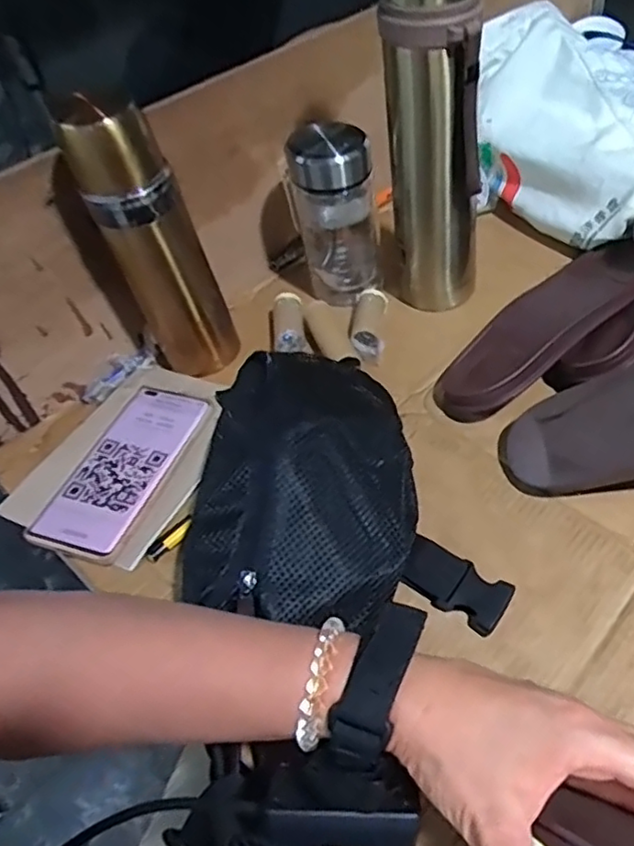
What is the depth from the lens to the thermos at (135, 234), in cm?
51.8
